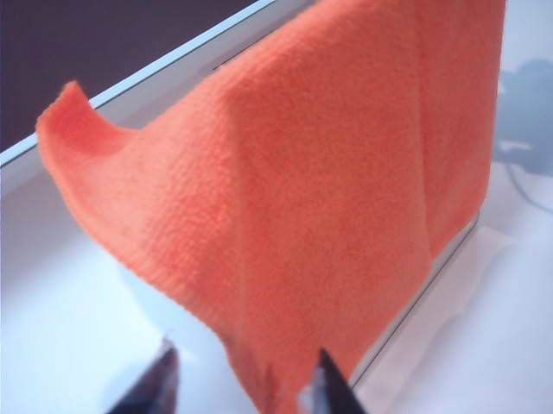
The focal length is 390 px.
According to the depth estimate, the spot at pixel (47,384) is 27.1 centimetres from the camera.
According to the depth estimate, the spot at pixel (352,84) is 14.0 centimetres from the camera.
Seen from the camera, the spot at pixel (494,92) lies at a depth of 25.0 centimetres.
